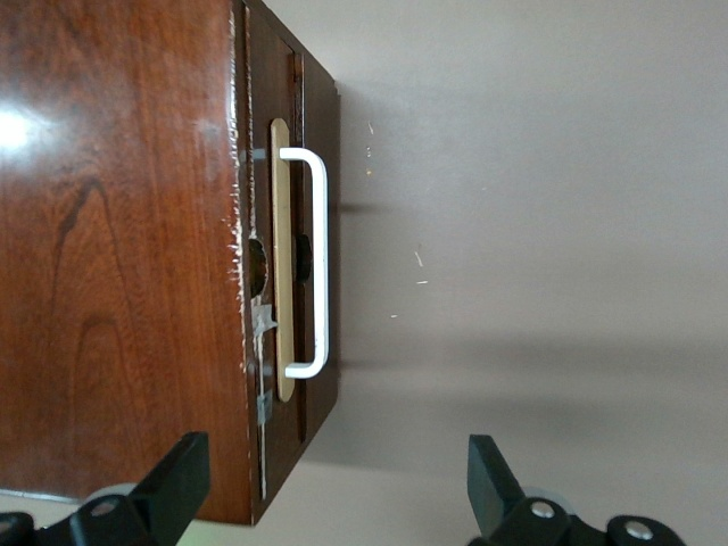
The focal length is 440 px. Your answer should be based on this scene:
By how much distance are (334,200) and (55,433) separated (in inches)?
12.08

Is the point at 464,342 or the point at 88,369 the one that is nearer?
the point at 88,369

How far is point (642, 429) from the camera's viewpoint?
1.429 ft

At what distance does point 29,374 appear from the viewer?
1.014 feet

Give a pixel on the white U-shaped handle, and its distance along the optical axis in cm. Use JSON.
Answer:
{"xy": [323, 265], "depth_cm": 31.0}

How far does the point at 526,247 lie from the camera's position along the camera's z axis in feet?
1.421

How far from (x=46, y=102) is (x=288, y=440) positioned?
281 millimetres

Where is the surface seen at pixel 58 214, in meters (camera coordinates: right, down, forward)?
(-0.202, -0.042, 0.286)

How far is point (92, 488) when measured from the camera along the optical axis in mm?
313

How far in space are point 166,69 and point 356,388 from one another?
0.351 metres

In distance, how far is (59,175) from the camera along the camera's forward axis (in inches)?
11.08

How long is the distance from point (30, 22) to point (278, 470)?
13.13 inches

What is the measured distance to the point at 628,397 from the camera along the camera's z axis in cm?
43.4

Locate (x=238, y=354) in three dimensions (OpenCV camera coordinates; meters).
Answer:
(-0.080, 0.047, 0.274)

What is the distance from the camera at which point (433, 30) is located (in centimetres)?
42.2

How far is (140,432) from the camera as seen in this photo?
0.978 feet

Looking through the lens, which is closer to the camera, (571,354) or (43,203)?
(43,203)

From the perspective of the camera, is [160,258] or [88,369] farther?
[88,369]
